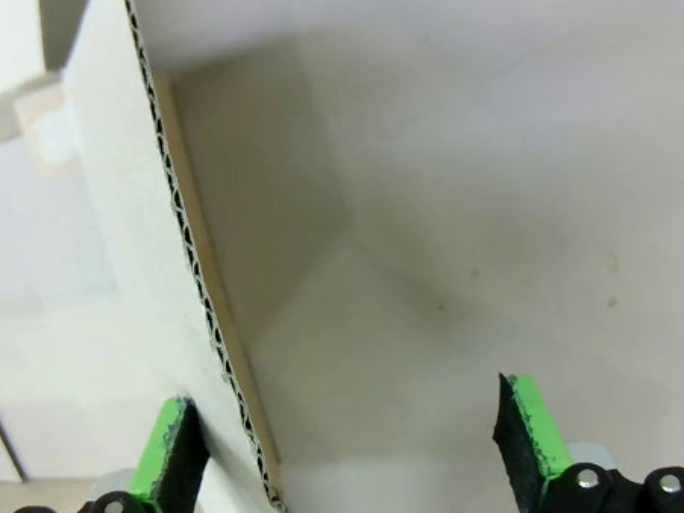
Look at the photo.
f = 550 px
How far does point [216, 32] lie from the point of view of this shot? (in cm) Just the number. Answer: 27.1
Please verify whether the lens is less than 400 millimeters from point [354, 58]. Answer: yes
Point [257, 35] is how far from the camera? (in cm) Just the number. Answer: 26.8
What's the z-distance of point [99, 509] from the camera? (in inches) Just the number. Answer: 3.6
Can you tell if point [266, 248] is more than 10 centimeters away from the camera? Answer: yes
